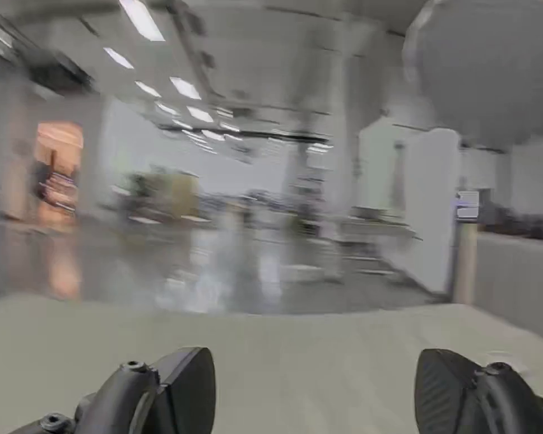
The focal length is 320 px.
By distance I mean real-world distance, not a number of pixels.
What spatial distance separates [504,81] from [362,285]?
3.092 metres

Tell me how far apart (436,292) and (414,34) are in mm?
2549

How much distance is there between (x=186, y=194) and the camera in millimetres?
7595

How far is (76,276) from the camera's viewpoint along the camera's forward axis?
10.641 feet

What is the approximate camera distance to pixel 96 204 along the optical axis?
662.1 cm

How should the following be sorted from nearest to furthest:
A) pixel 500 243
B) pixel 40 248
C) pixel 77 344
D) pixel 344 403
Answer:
pixel 344 403, pixel 77 344, pixel 500 243, pixel 40 248

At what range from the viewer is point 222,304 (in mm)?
2890

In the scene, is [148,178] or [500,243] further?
[148,178]

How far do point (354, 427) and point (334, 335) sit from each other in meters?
0.510

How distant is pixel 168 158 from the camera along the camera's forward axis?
7.493 metres

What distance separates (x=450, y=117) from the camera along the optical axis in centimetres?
132.9

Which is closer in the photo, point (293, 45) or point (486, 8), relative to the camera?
point (486, 8)

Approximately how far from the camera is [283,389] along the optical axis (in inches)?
27.90

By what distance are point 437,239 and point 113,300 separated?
315.8 cm

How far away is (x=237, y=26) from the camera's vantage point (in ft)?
22.077

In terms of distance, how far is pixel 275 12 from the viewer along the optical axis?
239.91 inches

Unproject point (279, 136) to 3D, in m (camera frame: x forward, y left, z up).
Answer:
(7.982, -0.175, 2.056)

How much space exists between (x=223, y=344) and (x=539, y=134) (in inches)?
63.27

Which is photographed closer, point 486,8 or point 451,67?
point 486,8

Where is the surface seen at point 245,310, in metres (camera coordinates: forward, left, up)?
(2.758, 0.240, -0.826)

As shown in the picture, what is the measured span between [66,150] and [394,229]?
7.095m

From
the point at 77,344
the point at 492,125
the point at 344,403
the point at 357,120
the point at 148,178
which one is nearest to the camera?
the point at 344,403

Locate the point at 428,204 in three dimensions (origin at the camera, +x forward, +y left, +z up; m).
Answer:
(3.130, -1.670, 0.130)
